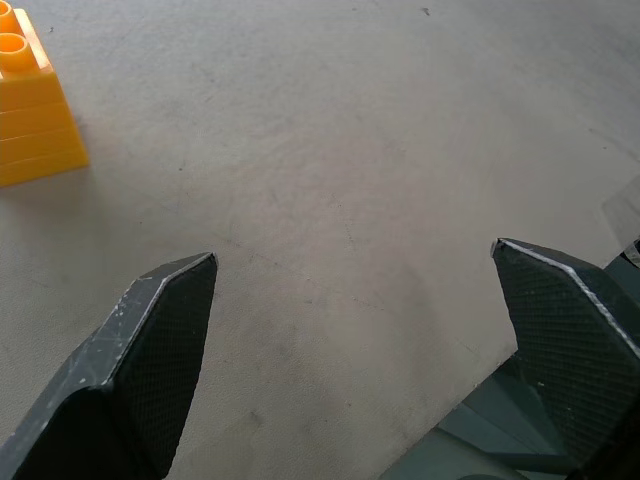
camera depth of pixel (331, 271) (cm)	13.3
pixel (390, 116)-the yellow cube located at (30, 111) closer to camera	yellow cube located at (30, 111)
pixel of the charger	not in view
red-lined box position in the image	red-lined box not found
